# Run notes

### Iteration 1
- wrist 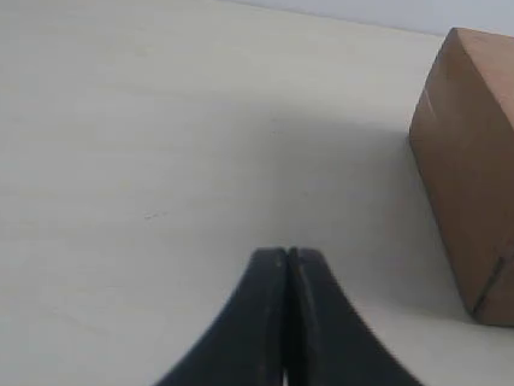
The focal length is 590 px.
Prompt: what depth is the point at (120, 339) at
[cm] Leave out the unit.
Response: 31.1


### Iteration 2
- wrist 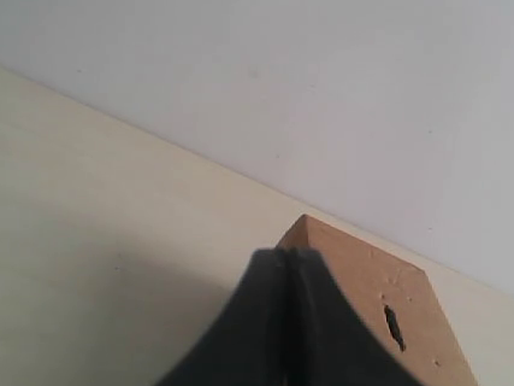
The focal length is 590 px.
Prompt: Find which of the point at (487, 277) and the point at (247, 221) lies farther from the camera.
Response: point at (487, 277)

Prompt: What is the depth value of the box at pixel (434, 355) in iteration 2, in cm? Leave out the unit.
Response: 43.6

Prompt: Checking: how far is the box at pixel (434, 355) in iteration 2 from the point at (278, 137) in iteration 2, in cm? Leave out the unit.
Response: 35.1

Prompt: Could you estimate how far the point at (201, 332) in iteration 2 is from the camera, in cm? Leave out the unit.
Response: 48.9

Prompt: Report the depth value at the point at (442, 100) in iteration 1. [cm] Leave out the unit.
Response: 43.1

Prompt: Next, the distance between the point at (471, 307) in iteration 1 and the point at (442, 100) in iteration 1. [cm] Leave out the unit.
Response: 15.5

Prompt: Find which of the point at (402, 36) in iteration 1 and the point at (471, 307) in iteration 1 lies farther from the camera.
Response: point at (402, 36) in iteration 1

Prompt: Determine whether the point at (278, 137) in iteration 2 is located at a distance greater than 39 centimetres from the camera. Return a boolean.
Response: true

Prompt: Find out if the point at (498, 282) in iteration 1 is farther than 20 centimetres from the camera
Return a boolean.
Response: true

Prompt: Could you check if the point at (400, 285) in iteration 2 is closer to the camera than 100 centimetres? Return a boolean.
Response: true

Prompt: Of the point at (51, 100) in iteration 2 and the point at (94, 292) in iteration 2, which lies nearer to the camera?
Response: point at (94, 292) in iteration 2

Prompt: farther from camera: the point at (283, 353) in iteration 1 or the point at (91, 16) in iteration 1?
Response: point at (91, 16) in iteration 1

